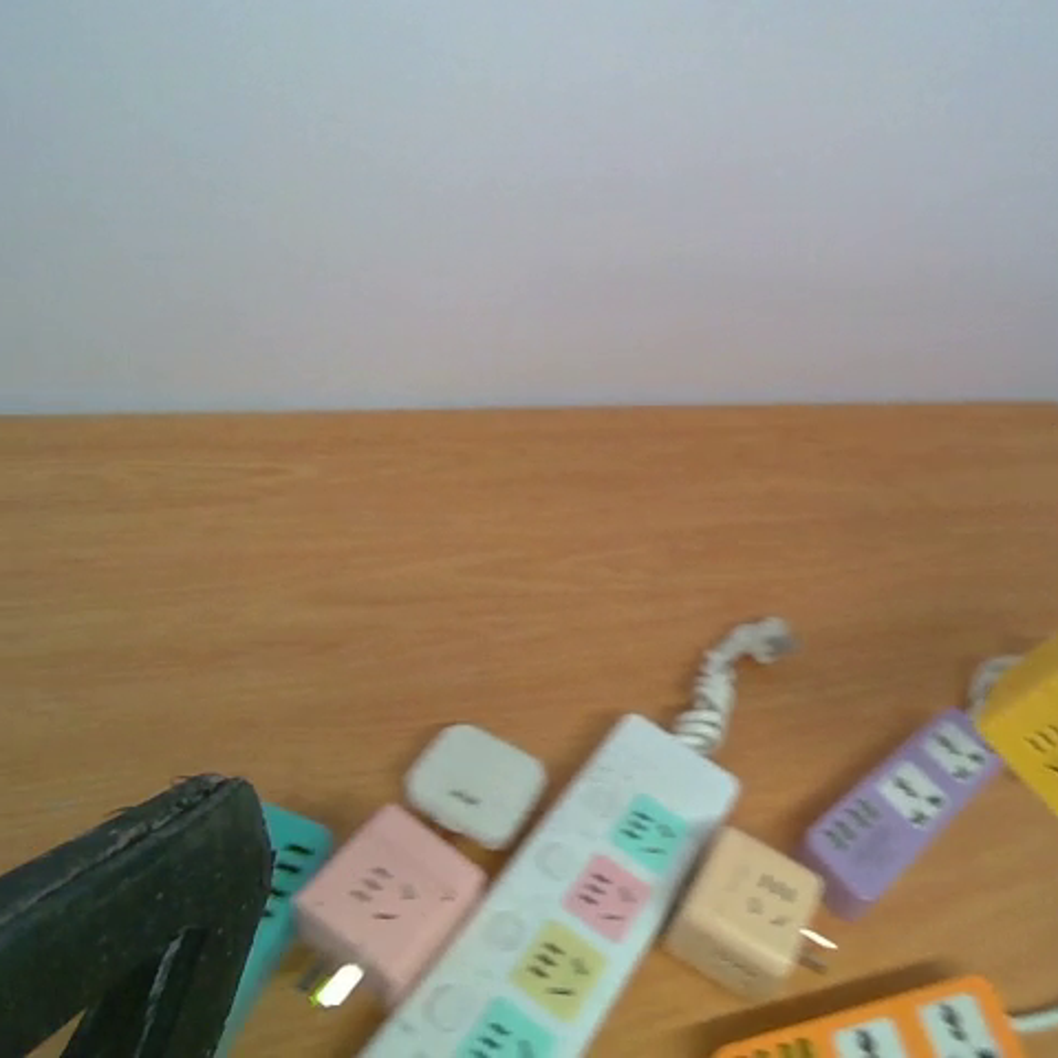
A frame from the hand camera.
Assess: is the adapter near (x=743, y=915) too wide for a finger spread of 100 mm? Return JSON. Answer: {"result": false}
how far and which way, in camera directions (left/right, up/down, forward/back), is the adapter near (x=743, y=915) from the purple power strip near (x=891, y=816)? Use mm. Count left and down and forward as positive. Return JSON. Answer: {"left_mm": 94, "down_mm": 19, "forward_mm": -85}
